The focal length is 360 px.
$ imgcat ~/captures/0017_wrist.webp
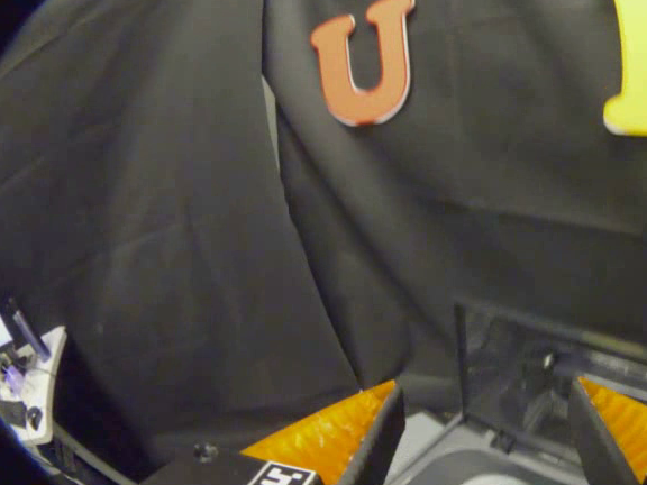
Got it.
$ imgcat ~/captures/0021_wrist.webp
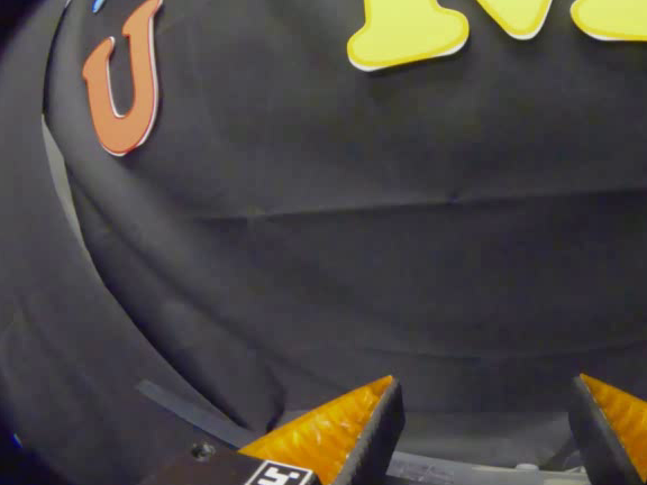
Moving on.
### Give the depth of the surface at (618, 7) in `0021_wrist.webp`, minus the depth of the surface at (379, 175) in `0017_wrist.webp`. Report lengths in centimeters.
-60.0 centimetres

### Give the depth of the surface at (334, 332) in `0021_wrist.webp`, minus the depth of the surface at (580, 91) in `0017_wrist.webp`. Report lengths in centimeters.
28.9 centimetres

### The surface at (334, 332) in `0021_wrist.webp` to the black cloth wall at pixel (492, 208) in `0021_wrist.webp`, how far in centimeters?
around 39.6 centimetres

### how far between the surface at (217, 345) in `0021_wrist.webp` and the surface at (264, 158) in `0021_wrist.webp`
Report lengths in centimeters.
around 62.4 centimetres

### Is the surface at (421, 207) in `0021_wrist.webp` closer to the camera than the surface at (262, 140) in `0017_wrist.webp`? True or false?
true

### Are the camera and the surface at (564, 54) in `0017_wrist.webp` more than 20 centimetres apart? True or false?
true

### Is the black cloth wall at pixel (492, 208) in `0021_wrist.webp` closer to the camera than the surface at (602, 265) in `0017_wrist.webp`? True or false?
true

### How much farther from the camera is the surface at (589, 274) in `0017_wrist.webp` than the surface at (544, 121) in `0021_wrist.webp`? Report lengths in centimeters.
18.0 centimetres

